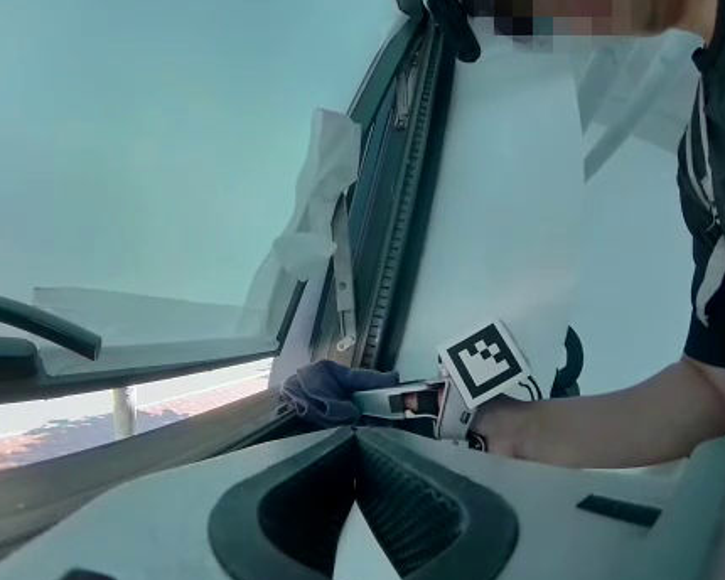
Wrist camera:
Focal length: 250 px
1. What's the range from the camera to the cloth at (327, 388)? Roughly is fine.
About 11 in
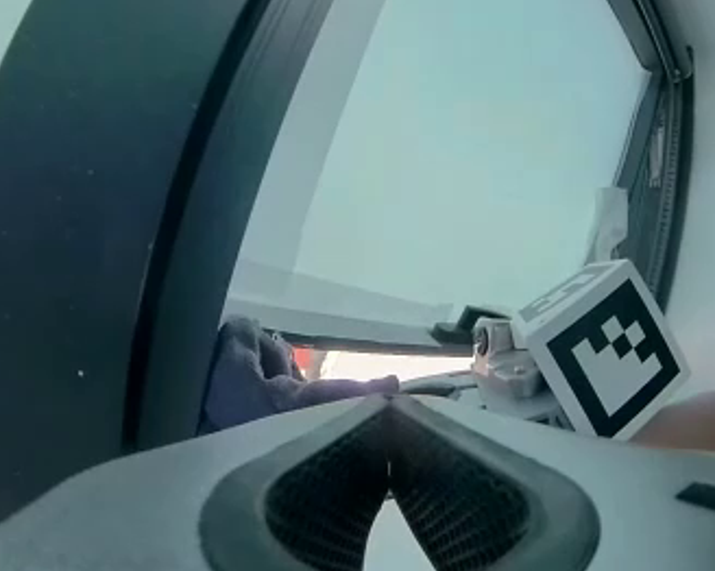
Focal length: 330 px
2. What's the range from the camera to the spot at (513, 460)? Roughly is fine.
About 3 in
